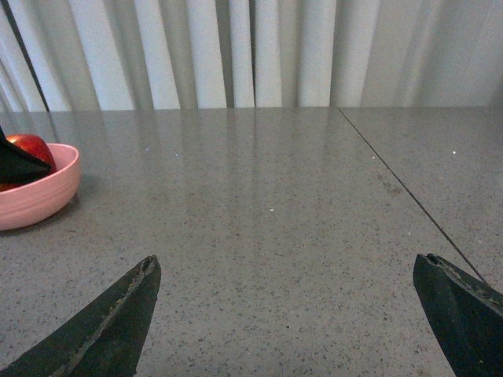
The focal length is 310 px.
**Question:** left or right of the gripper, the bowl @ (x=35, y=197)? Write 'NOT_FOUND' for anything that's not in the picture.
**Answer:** Left.

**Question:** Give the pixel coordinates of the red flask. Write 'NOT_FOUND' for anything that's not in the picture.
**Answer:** NOT_FOUND

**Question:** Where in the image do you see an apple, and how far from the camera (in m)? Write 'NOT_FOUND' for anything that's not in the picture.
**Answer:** (x=31, y=146), 0.34 m

